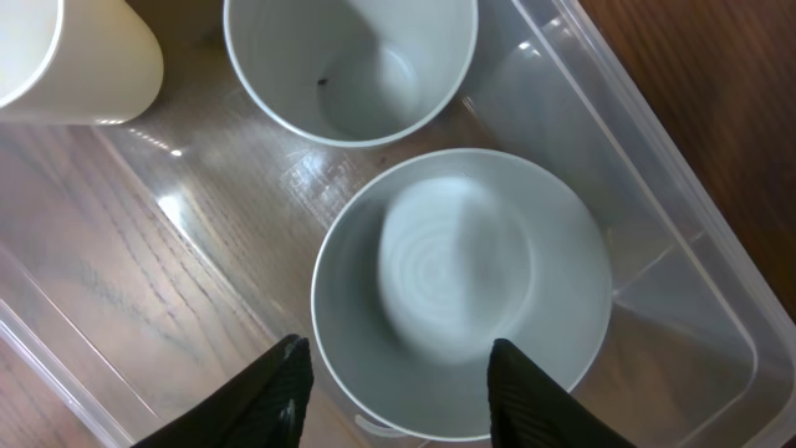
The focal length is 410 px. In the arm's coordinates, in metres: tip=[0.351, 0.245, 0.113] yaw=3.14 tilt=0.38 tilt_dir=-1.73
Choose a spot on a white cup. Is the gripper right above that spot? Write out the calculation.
White cup: pixel (81, 57)
Spot straight below the gripper: (381, 275)
Offset right in the picture ≈ -0.101 m
Offset up in the picture ≈ 0.086 m
Picture right, in the arm's axes = (cos(yaw), sin(yaw)) = (cos(3.14), sin(3.14)) = (-1.000, 0.002)
Picture up, in the arm's axes = (-sin(yaw), cos(yaw)) = (-0.002, -1.000)
Move = offset right * picture right + offset up * picture up = -0.101 * (-1.000, 0.002) + 0.086 * (-0.002, -1.000) = (0.101, -0.086) m
New position = tip + move = (0.351, 0.245) + (0.101, -0.086) = (0.452, 0.159) m
Distance to move = sqrt(0.101^2 + (-0.086)^2) = 0.133 m
Lined up (within 0.02 m)? 0.133 >= 0.02, so no
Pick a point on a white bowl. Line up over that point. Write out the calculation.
White bowl: pixel (463, 263)
Spot straight below the gripper: (381, 275)
Offset right in the picture ≈ 0.043 m
Offset up in the picture ≈ 0.006 m
Picture right, in the arm's axes = (cos(yaw), sin(yaw)) = (cos(3.14), sin(3.14)) = (-1.000, 0.002)
Picture up, in the arm's axes = (-sin(yaw), cos(yaw)) = (-0.002, -1.000)
Move = offset right * picture right + offset up * picture up = 0.043 * (-1.000, 0.002) + 0.006 * (-0.002, -1.000) = (-0.043, -0.006) m
New position = tip + move = (0.351, 0.245) + (-0.043, -0.006) = (0.308, 0.239) m
Distance to move = sqrt((-0.043)^2 + (-0.006)^2) = 0.043 m
Lined up to begin with (within 0.02 m)? 0.043 >= 0.02, so no
